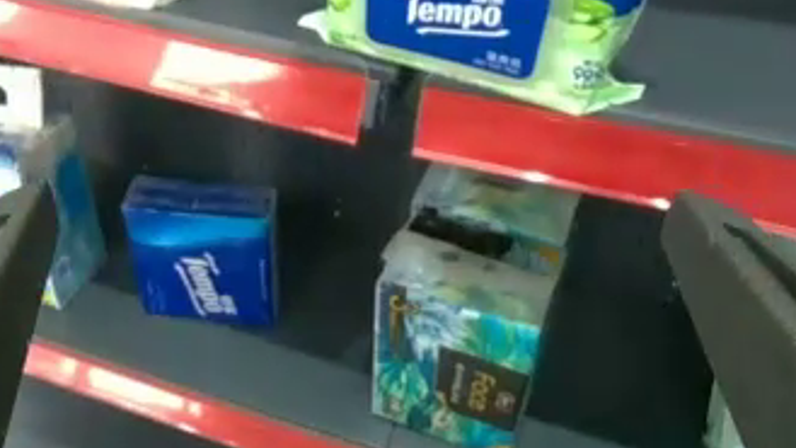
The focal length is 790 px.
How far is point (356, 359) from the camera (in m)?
0.828
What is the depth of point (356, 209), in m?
0.971
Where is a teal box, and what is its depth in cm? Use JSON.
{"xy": [460, 301], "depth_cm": 61.3}
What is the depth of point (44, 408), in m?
1.372
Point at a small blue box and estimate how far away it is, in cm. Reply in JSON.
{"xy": [202, 226], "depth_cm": 77.8}
